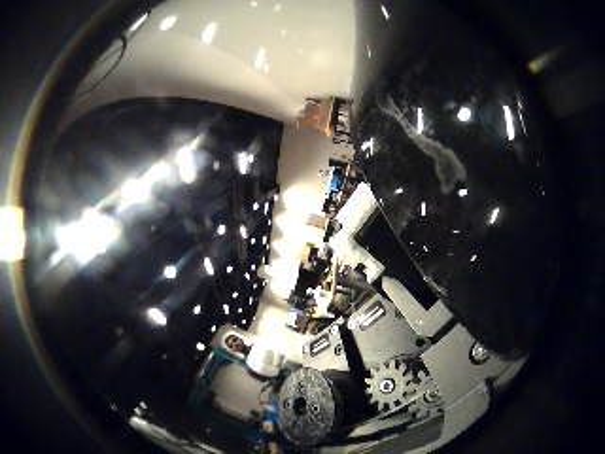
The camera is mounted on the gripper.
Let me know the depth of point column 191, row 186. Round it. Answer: 2.6 meters
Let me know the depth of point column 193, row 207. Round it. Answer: 2.8 meters
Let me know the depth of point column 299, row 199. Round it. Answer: 5.8 meters
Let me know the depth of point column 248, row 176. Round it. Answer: 4.3 meters
